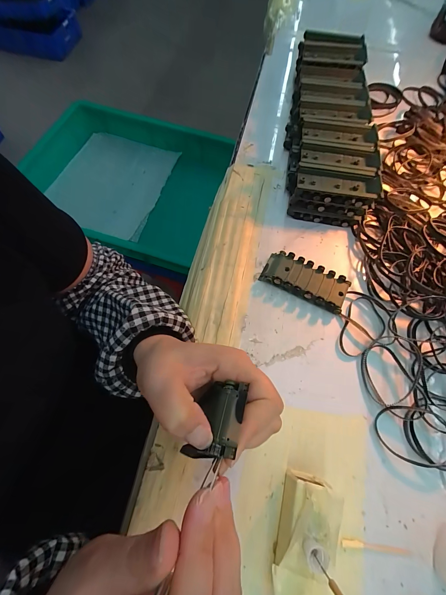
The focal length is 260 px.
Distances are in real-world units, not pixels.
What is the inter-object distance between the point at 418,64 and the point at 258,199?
634 mm

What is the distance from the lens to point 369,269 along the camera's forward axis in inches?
12.15

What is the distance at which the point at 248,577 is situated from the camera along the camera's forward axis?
0.20m

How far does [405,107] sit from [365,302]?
393 mm

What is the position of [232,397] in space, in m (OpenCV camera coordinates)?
(0.006, 0.064, 0.163)

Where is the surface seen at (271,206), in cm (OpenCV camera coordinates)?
(6.7, -12.6, 35.4)

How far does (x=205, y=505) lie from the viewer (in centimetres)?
12.2

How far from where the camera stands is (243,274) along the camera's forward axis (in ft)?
1.01

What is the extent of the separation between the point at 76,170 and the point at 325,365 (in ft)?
2.32

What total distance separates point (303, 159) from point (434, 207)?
20.0 cm

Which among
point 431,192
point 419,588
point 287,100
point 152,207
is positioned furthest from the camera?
point 152,207

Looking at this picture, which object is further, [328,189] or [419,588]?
[328,189]

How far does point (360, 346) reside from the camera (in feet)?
0.91

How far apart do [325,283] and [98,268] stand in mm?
271

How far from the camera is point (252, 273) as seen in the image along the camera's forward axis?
1.023ft

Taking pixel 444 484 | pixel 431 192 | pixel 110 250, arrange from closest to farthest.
pixel 444 484, pixel 110 250, pixel 431 192

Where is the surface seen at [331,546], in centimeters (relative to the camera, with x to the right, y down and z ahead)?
(8.0, 18.2, 18.7)

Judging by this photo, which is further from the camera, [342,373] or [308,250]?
[308,250]

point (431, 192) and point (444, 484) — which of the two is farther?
point (431, 192)

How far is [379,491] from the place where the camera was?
0.23 m

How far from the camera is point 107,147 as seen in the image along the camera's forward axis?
0.67 m

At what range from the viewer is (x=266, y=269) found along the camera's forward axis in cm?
30.8

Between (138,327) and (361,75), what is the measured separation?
19.60 inches
